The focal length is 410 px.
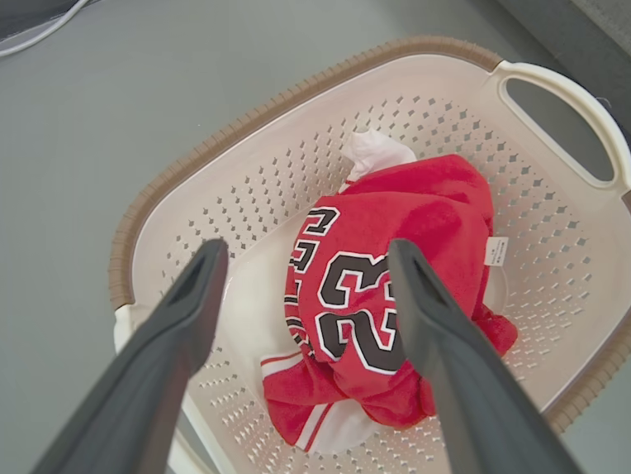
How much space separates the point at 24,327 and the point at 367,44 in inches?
16.34

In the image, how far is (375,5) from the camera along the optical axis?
0.448m

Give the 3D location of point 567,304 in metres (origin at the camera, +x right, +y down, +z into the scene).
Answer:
(0.164, 0.044, 0.269)

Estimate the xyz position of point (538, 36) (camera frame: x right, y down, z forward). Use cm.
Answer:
(21.8, -19.6, 39.6)

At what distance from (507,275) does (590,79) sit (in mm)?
197

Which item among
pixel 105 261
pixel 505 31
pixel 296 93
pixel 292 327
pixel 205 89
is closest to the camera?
pixel 296 93

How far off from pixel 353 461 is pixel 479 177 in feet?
0.714

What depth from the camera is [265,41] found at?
41.6cm

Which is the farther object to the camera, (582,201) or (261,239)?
(261,239)

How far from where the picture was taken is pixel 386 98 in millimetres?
287

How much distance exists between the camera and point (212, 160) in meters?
0.227

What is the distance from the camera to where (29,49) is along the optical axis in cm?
38.2

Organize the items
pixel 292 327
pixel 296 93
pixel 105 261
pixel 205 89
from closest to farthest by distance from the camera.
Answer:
pixel 296 93 < pixel 292 327 < pixel 105 261 < pixel 205 89

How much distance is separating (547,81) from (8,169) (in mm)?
425

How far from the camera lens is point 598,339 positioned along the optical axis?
0.712 feet

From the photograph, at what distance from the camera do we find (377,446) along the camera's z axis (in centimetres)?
27.6

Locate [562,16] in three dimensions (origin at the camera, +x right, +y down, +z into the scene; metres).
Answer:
(0.217, -0.194, 0.355)

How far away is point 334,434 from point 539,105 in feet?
1.204

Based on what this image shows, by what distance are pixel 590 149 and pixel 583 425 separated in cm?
25.7

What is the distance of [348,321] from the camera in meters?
0.257

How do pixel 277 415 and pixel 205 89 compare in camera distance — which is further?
pixel 205 89

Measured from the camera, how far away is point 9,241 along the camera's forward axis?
0.320 m

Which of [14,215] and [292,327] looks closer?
[292,327]
